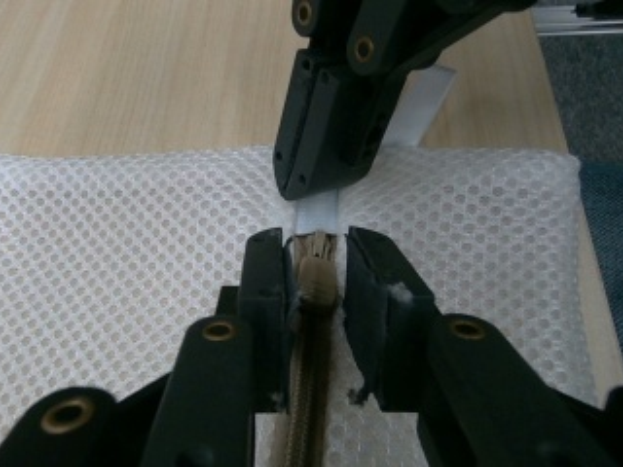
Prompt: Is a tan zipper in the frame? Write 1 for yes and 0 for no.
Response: 1

